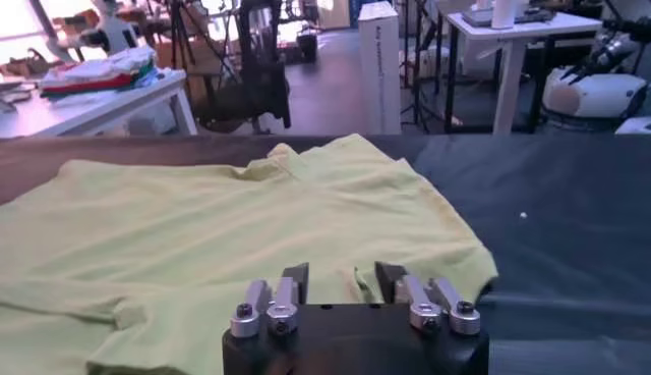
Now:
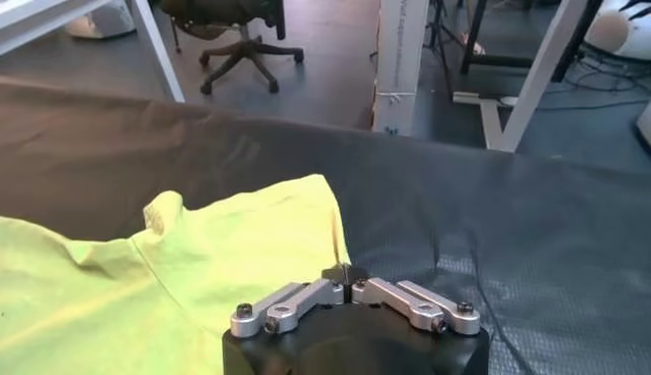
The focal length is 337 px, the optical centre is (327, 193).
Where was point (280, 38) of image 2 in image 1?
[286, 127]
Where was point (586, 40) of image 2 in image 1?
[547, 107]
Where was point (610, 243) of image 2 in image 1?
[501, 164]
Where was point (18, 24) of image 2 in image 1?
[104, 116]
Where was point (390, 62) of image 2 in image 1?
[376, 126]
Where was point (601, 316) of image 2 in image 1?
[492, 191]
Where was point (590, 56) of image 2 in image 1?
[553, 119]
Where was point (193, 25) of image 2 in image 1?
[215, 123]
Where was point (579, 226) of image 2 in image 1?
[483, 160]
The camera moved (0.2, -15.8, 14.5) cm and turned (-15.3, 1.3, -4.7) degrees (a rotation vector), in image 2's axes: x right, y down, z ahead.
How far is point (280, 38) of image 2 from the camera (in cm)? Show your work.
Match in image 1: (286, 127)
Lens distortion: small
Without the rotation = (286, 127) rotated by (15.3, -1.3, 4.7) degrees = (284, 22)
Shift in y = 22 - 38 = -16 px
Pixels from centre = 22 - 193 = -171 px
Depth = (focal length * move down - pixels from centre * move ahead) / shift = (337 * (-15.8) - (-171) * 14.5) / (-16) = (-5324.6 - (-2479.5)) / (-16) = -2845.1 / (-16) = 177.8 cm
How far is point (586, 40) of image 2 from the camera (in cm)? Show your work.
Match in image 1: (547, 107)
Lens distortion: small
Without the rotation = (547, 107) rotated by (15.3, -1.3, 4.7) degrees = (569, 25)
Shift in x = 569 - 586 = -17 px
Pixels from centre = 569 - 327 = 242 px
Depth = (focal length * move right - pixels from centre * move ahead) / shift = (337 * 0.2 - 242 * 14.5) / (-17) = (67.4 - 3509) / (-17) = -3441.6 / (-17) = 202.4 cm
